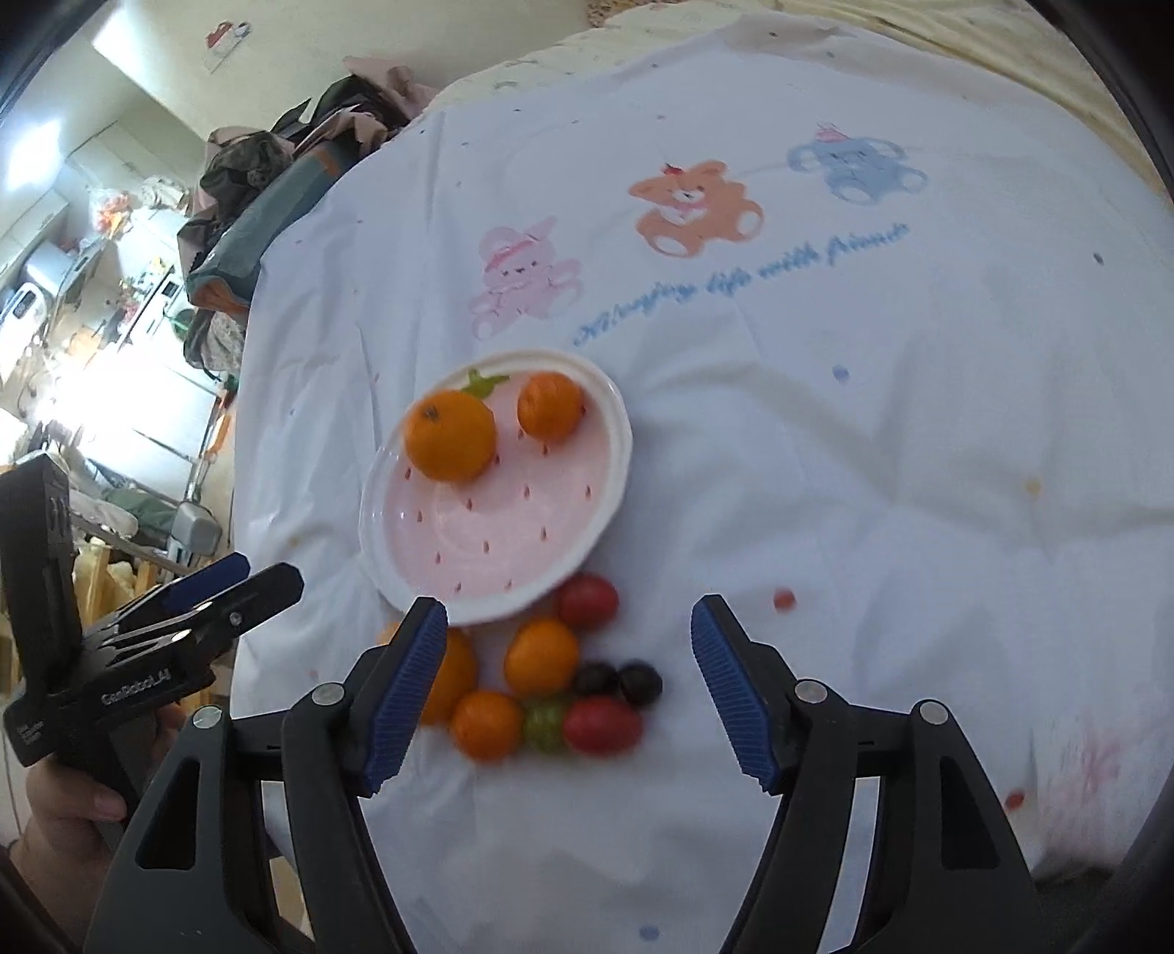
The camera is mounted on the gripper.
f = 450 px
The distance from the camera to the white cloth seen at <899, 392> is 19.6 cm.
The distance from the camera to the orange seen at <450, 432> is 27.8 cm.
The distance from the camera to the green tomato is 20.3 cm.
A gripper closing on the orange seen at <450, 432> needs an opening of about 6.2 cm.
